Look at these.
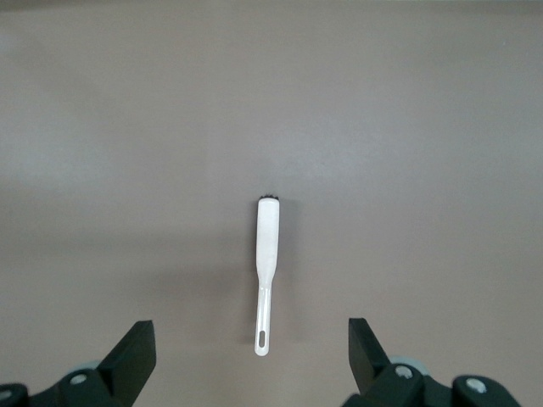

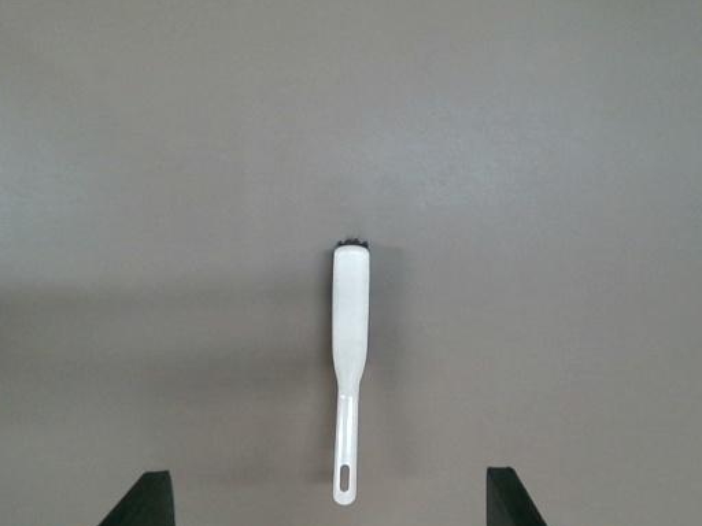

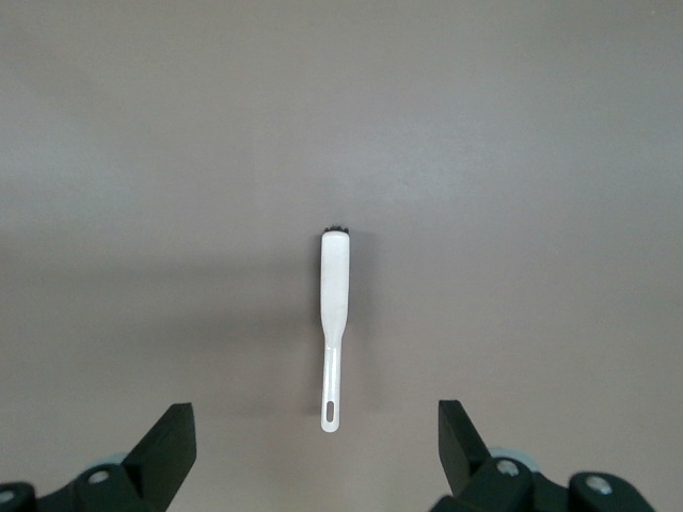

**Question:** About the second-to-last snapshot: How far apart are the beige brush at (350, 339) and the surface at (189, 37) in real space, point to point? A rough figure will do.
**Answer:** Approx. 0.37 meters

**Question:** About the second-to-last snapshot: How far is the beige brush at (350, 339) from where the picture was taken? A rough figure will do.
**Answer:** Approx. 0.57 meters

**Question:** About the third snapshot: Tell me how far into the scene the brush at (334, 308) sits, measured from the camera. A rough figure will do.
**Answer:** Approx. 0.58 meters

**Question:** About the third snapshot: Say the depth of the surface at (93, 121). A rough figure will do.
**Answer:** Approx. 0.59 meters

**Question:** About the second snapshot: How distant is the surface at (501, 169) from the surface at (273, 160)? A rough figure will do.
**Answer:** Approx. 0.25 meters

